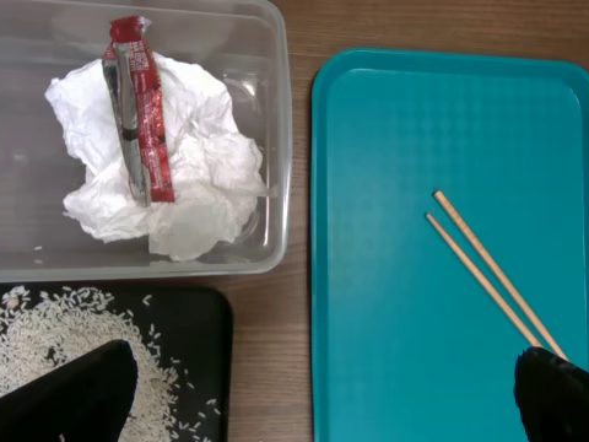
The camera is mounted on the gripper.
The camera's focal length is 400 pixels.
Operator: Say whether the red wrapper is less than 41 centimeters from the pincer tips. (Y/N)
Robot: Y
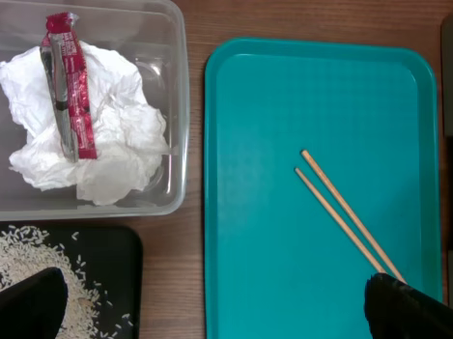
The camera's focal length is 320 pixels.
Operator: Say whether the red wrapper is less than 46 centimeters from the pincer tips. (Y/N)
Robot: Y
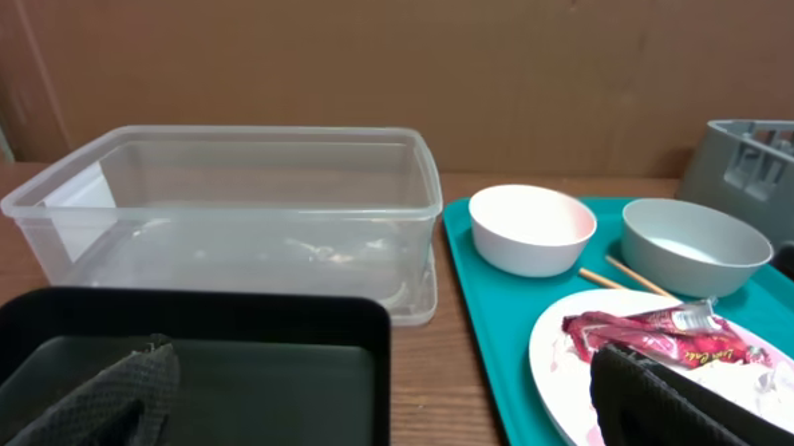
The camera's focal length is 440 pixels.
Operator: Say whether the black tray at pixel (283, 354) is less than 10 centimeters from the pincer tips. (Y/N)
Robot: N
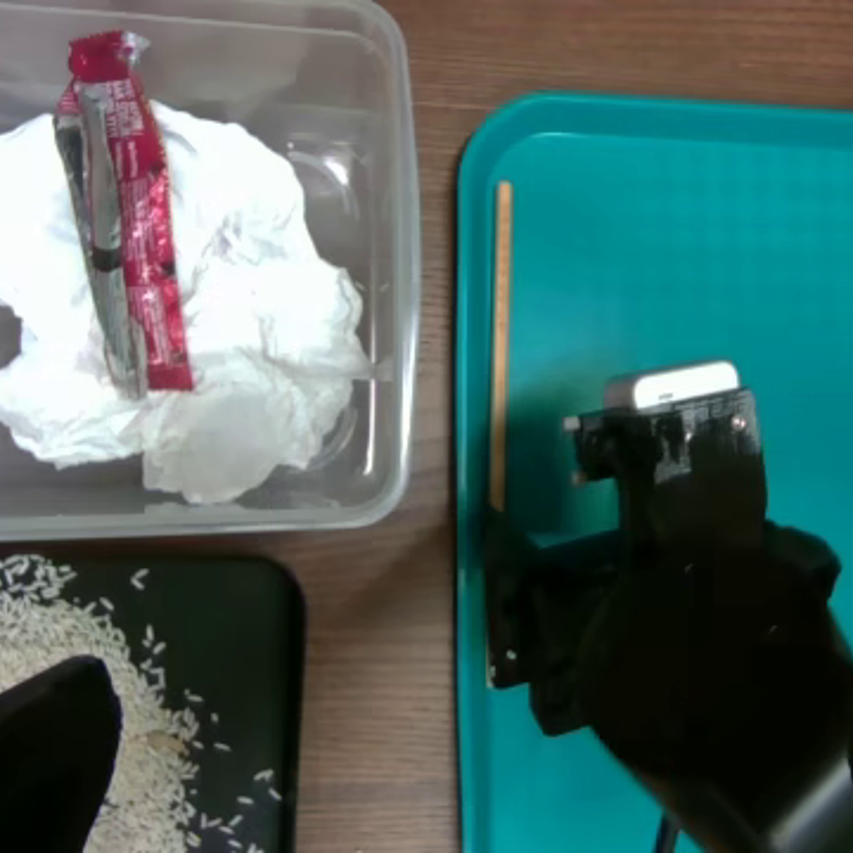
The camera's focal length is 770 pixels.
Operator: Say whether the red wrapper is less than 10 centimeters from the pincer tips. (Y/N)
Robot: N
